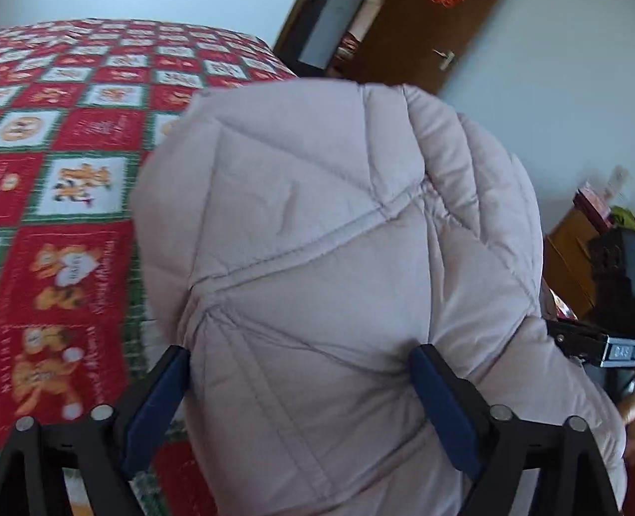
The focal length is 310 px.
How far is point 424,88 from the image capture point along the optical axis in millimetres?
1820

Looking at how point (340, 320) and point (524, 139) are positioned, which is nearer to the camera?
point (340, 320)

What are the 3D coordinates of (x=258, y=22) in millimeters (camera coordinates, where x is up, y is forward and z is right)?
(1617, 1617, -376)

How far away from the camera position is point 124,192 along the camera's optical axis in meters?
0.207

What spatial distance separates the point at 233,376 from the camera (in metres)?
0.097

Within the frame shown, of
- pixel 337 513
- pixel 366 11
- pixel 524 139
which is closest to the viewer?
pixel 337 513

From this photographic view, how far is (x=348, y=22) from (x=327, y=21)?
309mm

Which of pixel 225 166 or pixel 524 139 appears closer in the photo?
pixel 225 166

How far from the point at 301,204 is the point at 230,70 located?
21.01 inches

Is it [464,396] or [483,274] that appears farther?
[483,274]

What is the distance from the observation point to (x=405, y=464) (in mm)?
88

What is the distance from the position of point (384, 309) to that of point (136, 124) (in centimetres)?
31.7

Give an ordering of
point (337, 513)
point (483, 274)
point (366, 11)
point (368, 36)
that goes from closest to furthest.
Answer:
point (337, 513)
point (483, 274)
point (368, 36)
point (366, 11)

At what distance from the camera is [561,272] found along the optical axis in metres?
0.862

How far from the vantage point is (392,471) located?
87 mm

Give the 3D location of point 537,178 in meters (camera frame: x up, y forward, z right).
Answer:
(0.454, 1.367, 1.247)

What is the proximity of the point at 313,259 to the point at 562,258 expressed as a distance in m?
1.160

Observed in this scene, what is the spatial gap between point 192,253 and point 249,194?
0.034 meters

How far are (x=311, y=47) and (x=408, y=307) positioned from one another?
168.73 inches

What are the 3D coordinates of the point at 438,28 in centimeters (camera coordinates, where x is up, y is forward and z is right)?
(161.3, 159.6, 87.4)

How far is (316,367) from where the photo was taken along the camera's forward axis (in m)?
0.105

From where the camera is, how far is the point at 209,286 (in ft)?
0.362

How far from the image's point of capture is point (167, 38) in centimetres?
57.2
